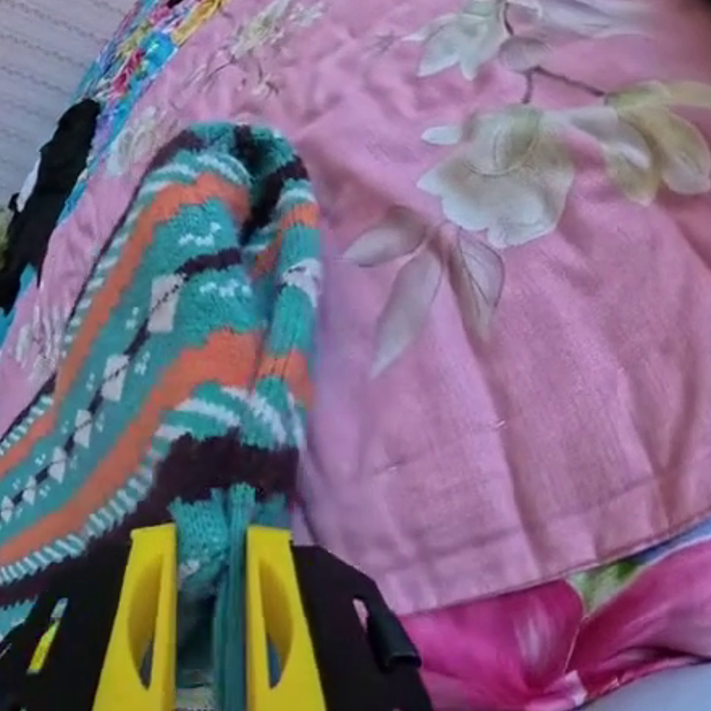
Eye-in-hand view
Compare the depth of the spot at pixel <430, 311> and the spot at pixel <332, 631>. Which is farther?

The spot at pixel <430, 311>.

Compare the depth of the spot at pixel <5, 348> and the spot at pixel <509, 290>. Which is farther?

The spot at pixel <5, 348>.

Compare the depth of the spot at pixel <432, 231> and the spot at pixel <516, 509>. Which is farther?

The spot at pixel <432, 231>.

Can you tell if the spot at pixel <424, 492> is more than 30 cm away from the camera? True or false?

False.

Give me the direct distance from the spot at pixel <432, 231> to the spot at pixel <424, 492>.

13.1 cm.

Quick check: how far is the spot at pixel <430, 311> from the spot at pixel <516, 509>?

9.9 cm.

